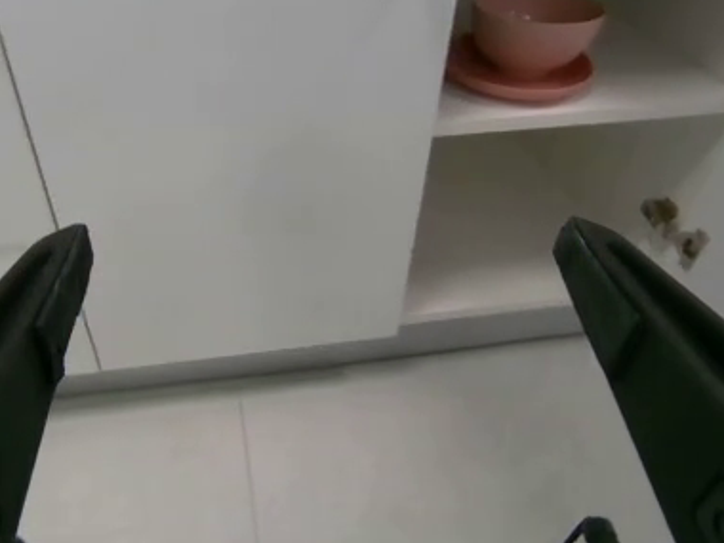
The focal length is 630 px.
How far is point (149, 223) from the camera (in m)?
0.65
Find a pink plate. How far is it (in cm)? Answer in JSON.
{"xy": [473, 73], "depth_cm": 70.4}
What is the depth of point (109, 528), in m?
0.74
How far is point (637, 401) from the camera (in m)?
0.10
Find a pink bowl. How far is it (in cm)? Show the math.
Location: (521, 33)
Edges: (473, 23), (591, 43)
Apparent size = sqrt((591 - 473)^2 + (43 - 23)^2) = 120 px
Physical size ≈ 12.9 cm
Depth = focal length * physical size / apparent size = 630 * 12.9 / 120 = 67.7 cm
